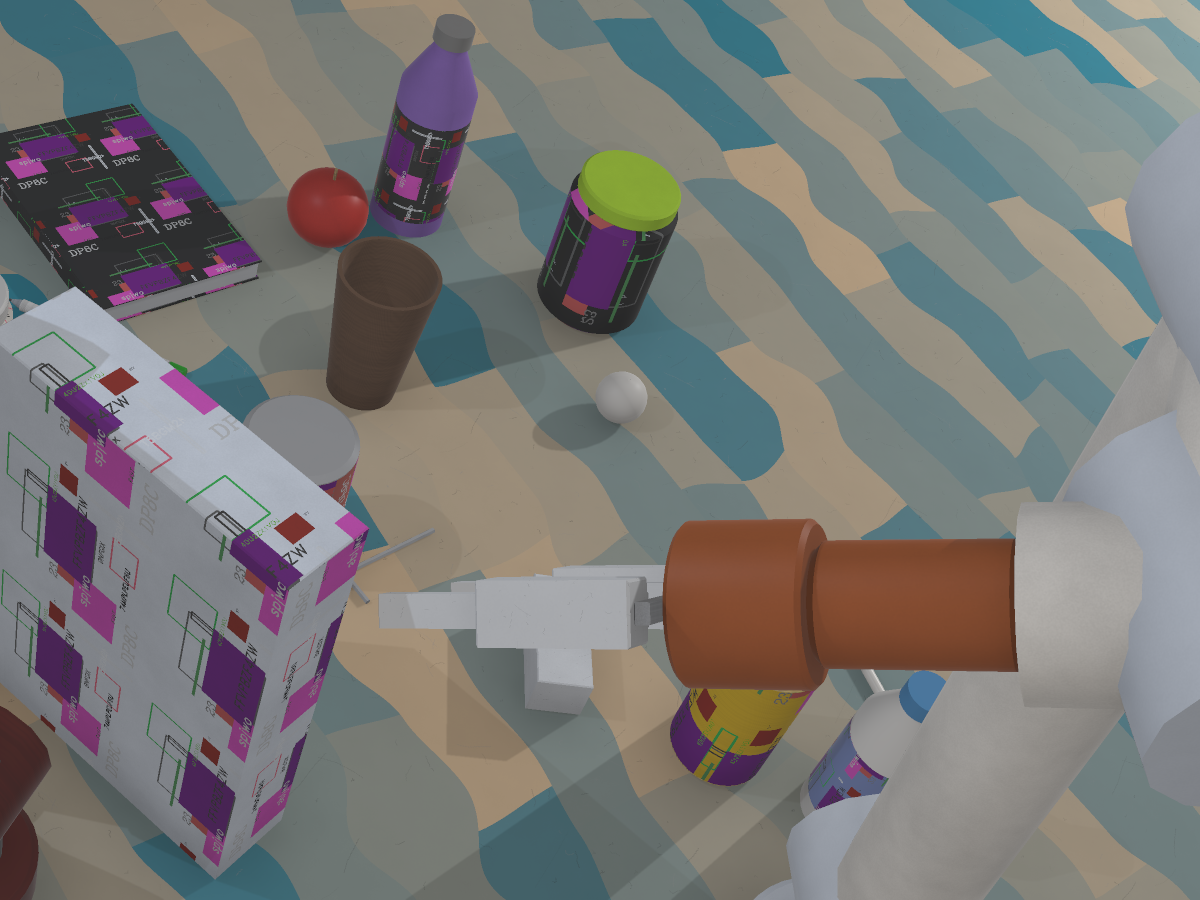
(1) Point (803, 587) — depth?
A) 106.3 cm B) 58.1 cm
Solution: B
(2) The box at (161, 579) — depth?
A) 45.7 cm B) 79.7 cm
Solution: B
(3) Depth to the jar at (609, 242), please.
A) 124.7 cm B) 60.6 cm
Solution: A
